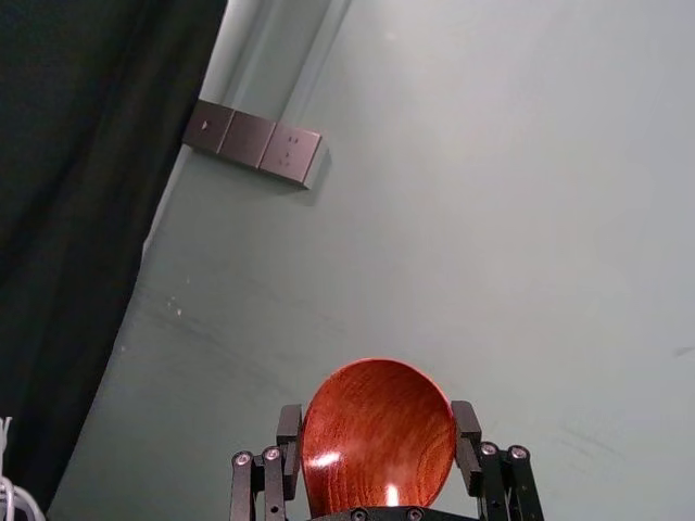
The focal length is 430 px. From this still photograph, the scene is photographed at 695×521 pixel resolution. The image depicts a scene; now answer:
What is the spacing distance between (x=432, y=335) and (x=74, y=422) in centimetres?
66.3

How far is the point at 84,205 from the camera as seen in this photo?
731 mm

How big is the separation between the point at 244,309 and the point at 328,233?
197 millimetres

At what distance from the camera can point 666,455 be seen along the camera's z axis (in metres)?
0.550

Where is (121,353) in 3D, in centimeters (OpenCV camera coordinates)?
(-42.7, 17.4, 80.2)

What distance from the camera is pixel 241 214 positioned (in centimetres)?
76.9

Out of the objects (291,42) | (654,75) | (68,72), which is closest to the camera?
(654,75)

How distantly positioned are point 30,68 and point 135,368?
0.516 meters

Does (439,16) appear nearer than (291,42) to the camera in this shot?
Yes

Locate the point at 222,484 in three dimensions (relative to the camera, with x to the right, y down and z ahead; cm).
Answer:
(-21.0, 37.5, 71.3)

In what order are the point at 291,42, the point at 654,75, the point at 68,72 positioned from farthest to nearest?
1. the point at 291,42
2. the point at 68,72
3. the point at 654,75

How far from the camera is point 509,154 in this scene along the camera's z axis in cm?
64.6

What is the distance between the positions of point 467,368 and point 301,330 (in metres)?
0.269

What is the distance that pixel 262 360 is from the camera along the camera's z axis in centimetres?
72.1

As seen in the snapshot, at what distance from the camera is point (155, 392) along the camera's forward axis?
2.528 feet

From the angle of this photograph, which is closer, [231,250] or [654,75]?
[654,75]

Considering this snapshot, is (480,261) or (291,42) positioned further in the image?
(291,42)

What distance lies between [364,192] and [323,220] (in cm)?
8.4

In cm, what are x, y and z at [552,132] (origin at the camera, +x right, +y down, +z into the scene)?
(30.5, -19.1, 63.1)

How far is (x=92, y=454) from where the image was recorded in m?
0.791

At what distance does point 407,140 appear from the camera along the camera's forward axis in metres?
0.694

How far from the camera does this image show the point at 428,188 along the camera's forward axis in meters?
0.677

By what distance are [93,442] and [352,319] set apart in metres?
0.552
